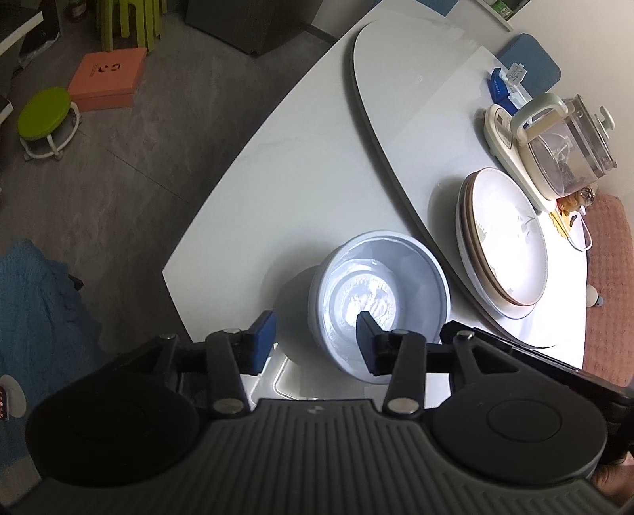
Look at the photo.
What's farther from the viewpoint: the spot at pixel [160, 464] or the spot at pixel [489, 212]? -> the spot at pixel [489, 212]
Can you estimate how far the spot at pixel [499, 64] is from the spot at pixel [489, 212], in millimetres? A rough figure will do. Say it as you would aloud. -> eight hundred eighty-six millimetres
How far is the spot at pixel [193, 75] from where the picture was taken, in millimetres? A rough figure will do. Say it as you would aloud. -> one thousand one hundred eighty-seven millimetres
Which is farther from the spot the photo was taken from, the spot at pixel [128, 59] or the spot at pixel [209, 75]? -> the spot at pixel [209, 75]
